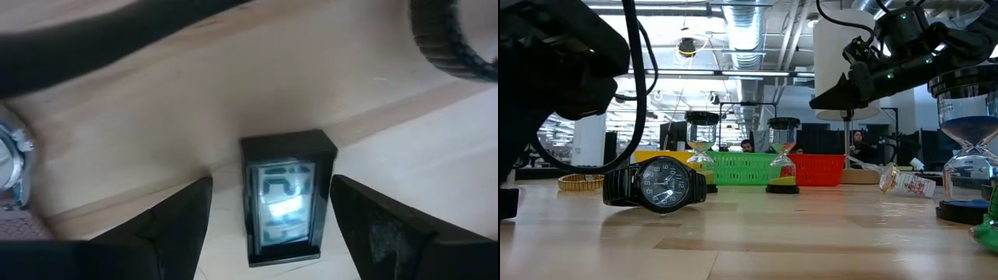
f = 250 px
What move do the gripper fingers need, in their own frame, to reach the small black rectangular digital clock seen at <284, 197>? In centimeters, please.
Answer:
Right by 0.4 centimetres / down by 0.0 centimetres / back by 0.8 centimetres
